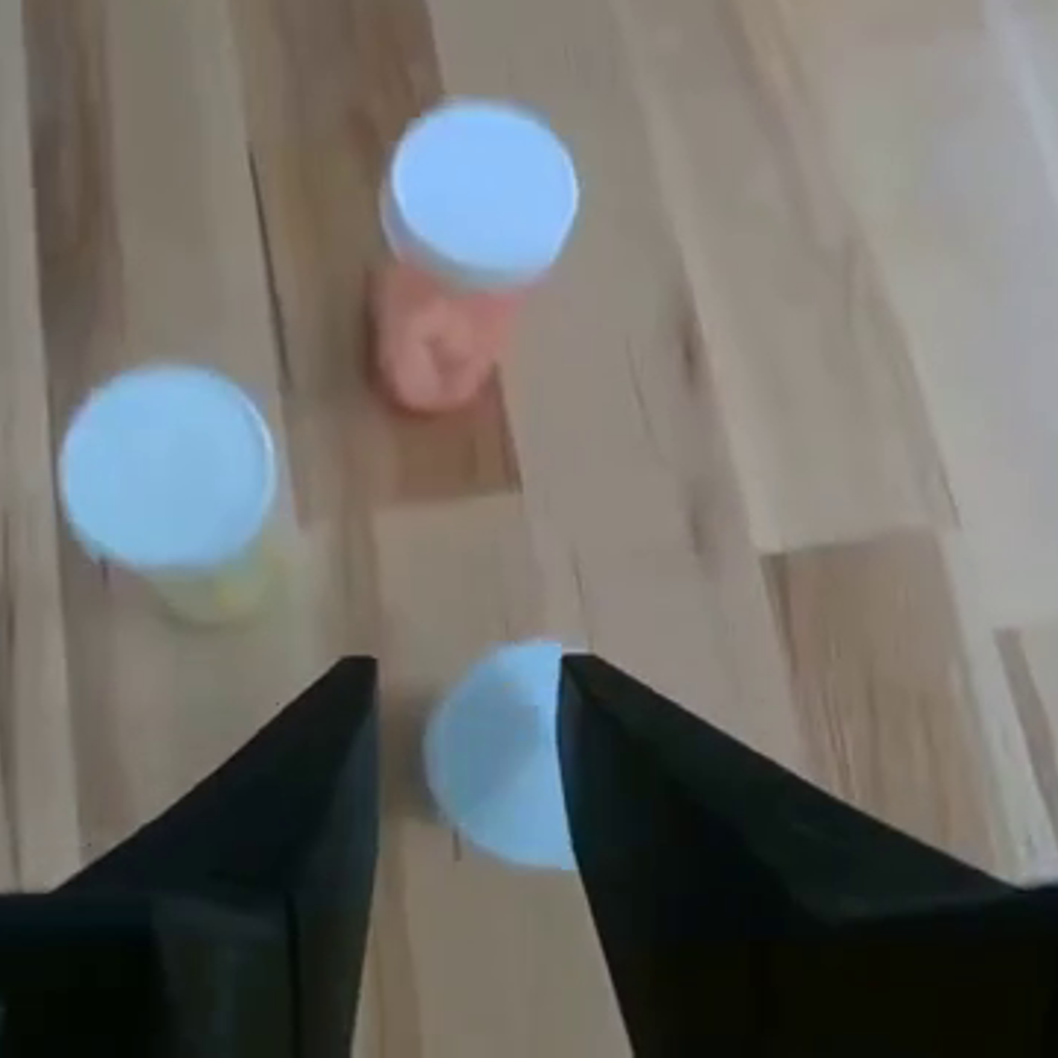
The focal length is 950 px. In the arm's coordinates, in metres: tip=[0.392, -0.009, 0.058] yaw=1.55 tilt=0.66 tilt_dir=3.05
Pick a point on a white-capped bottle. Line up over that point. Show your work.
White-capped bottle: at (498, 753)
Going straight down, the gripper lands at: (488, 692)
Gap right in the image ≈ 0.001 m
Gap up in the image ≈ -0.007 m
Image right, in the arm's axes = (cos(yaw), sin(yaw)) = (cos(1.55), sin(1.55)) = (0.021, 1.000)
Image up, in the arm's axes = (-sin(yaw), cos(yaw)) = (-1.000, 0.021)
Move = gap right × image right + gap up × image up = 0.001 × (0.021, 1.000) + (-0.007) × (-1.000, 0.021) = (0.007, 0.001) m
Target = tip + move = (0.392, -0.009) + (0.007, 0.001) = (0.399, -0.008) m
Distance to move = √(0.007² + 0.001²) = 0.007 m
Lined up before the move (within 0.02 m)? 0.007 < 0.02, so yes
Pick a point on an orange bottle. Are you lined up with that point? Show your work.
Orange bottle: at (468, 251)
Going straight down, the gripper lands at: (488, 692)
Gap right in the image ≈ -0.001 m
Gap up in the image ≈ 0.058 m
Image right, in the arm's axes = (cos(yaw), sin(yaw)) = (cos(1.55), sin(1.55)) = (0.021, 1.000)
Image up, in the arm's axes = (-sin(yaw), cos(yaw)) = (-1.000, 0.021)
Move = gap right × image right + gap up × image up = -0.001 × (0.021, 1.000) + 0.058 × (-1.000, 0.021) = (-0.058, 0.000) m
Target = tip + move = (0.392, -0.009) + (-0.058, 0.000) = (0.334, -0.009) m
Distance to move = √((-0.058)² + 0.000²) = 0.058 m
Lined up (within 0.02 m)? 0.058 ≥ 0.02, so no
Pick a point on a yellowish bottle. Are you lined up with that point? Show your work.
Yellowish bottle: at (168, 483)
Going straight down, the gripper lands at: (488, 692)
Gap right in the image ≈ -0.039 m
Gap up in the image ≈ 0.024 m
Image right, in the arm's axes = (cos(yaw), sin(yaw)) = (cos(1.55), sin(1.55)) = (0.021, 1.000)
Image up, in the arm's axes = (-sin(yaw), cos(yaw)) = (-1.000, 0.021)
Move = gap right × image right + gap up × image up = -0.039 × (0.021, 1.000) + 0.024 × (-1.000, 0.021) = (-0.025, -0.038) m
Target = tip + move = (0.392, -0.009) + (-0.025, -0.038) = (0.367, -0.047) m
Distance to move = √((-0.025)² + (-0.038)²) = 0.045 m
Lined up (within 0.02 m)? 0.045 ≥ 0.02, so no
